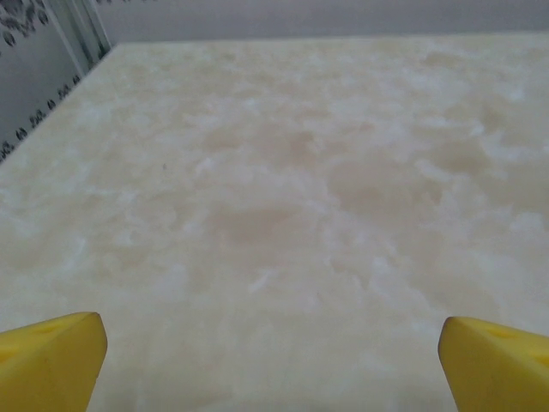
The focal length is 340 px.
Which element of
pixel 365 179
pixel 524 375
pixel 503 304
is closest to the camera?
pixel 524 375

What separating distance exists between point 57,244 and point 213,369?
13.2 cm

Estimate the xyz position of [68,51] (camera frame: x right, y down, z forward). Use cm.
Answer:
(-25.7, -20.2, 42.7)

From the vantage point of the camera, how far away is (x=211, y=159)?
9.86 inches

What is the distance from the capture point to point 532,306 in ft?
0.518

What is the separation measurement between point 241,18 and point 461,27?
0.840 ft

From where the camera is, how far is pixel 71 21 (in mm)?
413

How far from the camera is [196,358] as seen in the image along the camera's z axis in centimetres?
15.6

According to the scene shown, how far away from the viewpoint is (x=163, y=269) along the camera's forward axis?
19.0 cm

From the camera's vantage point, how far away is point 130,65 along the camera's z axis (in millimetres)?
371

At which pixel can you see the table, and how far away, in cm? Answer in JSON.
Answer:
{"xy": [283, 189], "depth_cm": 22.4}

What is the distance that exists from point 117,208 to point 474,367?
21.3 centimetres

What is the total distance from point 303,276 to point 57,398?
12.3cm

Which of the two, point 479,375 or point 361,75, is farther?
point 361,75

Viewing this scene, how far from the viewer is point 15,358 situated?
66 mm

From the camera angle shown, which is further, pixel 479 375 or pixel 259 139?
pixel 259 139

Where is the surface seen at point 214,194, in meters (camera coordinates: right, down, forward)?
(-0.036, -0.010, 0.226)

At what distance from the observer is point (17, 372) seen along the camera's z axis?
6.4cm
